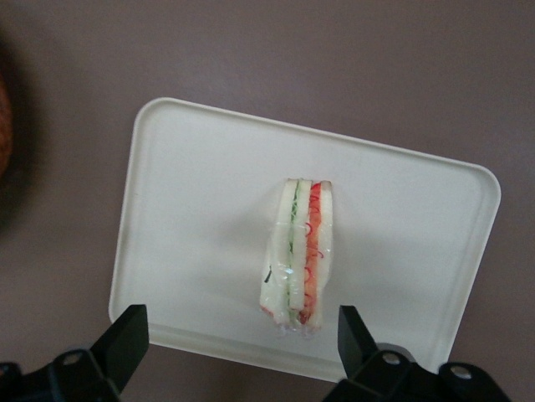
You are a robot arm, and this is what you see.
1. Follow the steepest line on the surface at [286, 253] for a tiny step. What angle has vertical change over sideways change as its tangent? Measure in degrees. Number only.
26
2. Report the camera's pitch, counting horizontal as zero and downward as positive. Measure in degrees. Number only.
82
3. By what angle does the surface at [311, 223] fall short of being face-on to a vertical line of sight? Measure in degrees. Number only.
31
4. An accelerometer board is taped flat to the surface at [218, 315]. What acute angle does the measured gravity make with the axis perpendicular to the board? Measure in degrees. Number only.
0
